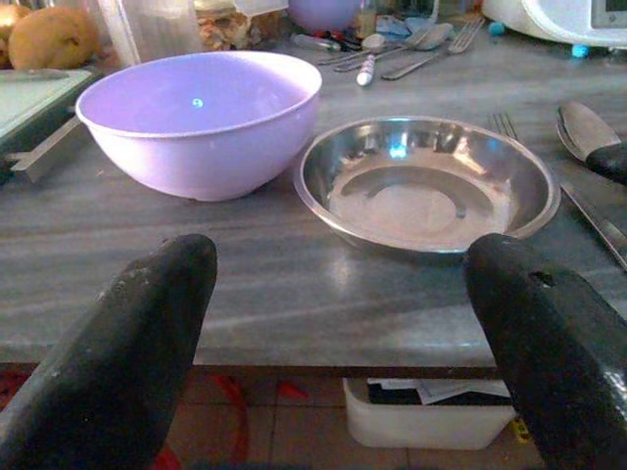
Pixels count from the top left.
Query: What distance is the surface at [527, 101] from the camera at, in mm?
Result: In this image, the depth of the surface at [527, 101] is roughly 354 millimeters.
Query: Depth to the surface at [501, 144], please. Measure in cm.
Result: In this image, the depth of the surface at [501, 144] is roughly 23.8 centimeters.
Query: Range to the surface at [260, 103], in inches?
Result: The surface at [260, 103] has a depth from the camera of 11.1 inches.
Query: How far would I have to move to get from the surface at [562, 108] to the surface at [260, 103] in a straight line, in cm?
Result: The surface at [562, 108] and the surface at [260, 103] sit about 25.6 centimeters from each other.
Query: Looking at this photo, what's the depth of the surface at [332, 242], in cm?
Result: The surface at [332, 242] sits 21.4 centimeters from the camera.
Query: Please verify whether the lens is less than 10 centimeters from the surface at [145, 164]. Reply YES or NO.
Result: NO
